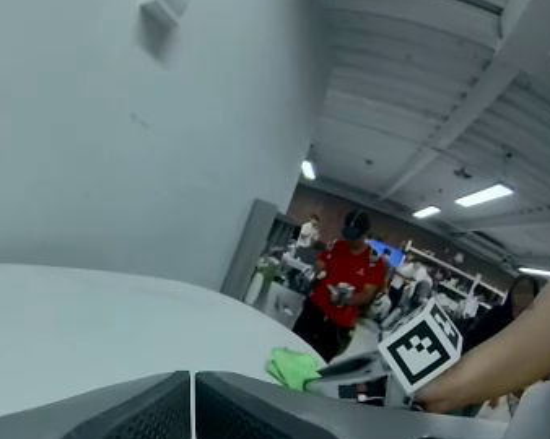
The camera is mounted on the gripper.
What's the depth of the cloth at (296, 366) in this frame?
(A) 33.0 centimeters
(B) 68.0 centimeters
A
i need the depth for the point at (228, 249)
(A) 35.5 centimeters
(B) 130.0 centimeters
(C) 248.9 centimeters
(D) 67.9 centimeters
B
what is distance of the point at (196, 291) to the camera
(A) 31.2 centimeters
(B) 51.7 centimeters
B
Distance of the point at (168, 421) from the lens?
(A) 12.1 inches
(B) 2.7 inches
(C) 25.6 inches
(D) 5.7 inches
B
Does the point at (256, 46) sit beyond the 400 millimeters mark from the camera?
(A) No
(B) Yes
B
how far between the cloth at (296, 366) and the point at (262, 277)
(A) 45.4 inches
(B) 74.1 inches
A
